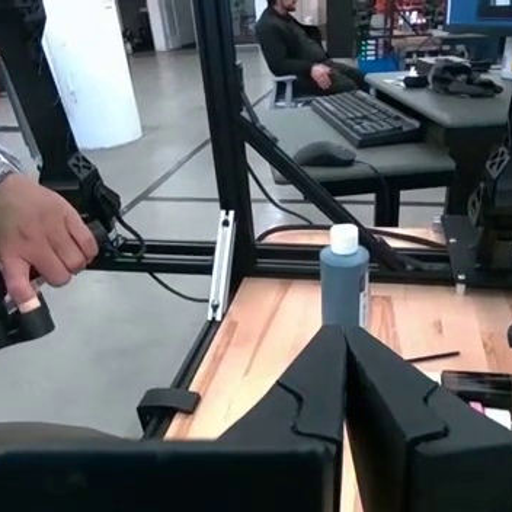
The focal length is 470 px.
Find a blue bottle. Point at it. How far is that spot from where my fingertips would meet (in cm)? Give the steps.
Where the fingertips would meet: at (343, 343), depth ≈ 10.9 cm
Blue bottle: at (345, 256), depth ≈ 46.2 cm
Forward = object depth - fingertip depth = 46.2 - 10.9 = 35.3 cm
Right of the fingertips ≈ 3.6 cm
Down from the fingertips ≈ -2.5 cm
Straight-line distance = √(forward² + right² + down²) = √(35.3² + 3.6² + (-2.5)²) = 35.6 cm
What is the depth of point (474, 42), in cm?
123.7
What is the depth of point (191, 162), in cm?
363.9
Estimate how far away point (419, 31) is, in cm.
349.6
